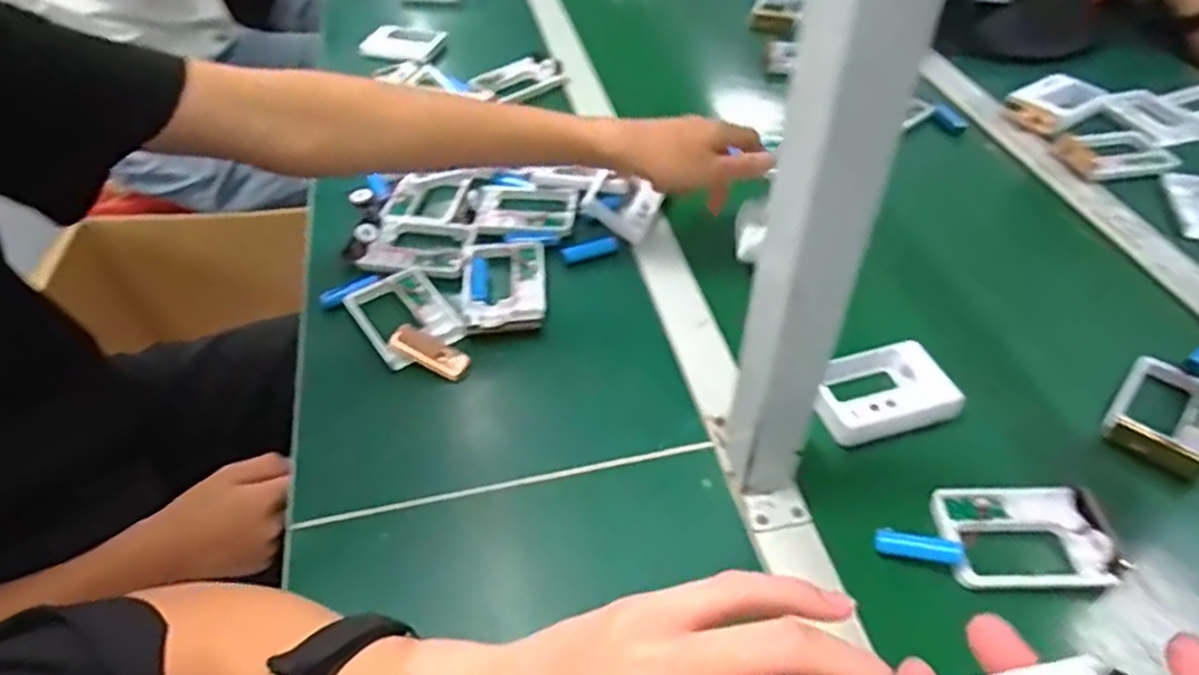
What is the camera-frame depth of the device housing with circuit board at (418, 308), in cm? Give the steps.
Opposite edges: (367, 339), (448, 301)
Physical span parallel to the image plane ≈ 7.5 cm
Apparent span = √((448 - 367)² + (339 - 301)²) = 89 px
Focal length ≈ 750 px
Distance = focal length × physical span / apparent span = 750 × 7.5 / 89 = 63.2 cm
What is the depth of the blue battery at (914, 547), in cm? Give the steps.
Opposite edges: (873, 540), (965, 555)
Physical span parallel to the image plane ≈ 5.8 cm
Apparent span = √((965 - 873)² + (555 - 540)²) = 93 px
Distance = focal length × physical span / apparent span = 750 × 5.8 / 93 = 46.8 cm
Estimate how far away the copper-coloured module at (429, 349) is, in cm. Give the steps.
Opposite edges: (393, 333), (467, 371)
Physical span parallel to the image plane ≈ 6.6 cm
Apparent span = √((467 - 393)² + (371 - 333)²) = 83 px
Distance = focal length × physical span / apparent span = 750 × 6.6 / 83 = 59.6 cm
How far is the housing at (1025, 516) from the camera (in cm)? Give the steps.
Opposite edges: (937, 531), (1112, 529)
Physical span parallel to the image plane ≈ 11.2 cm
Apparent span = √((1112 - 937)² + (531 - 529)²) = 175 px
Distance = focal length × physical span / apparent span = 750 × 11.2 / 175 = 48.0 cm
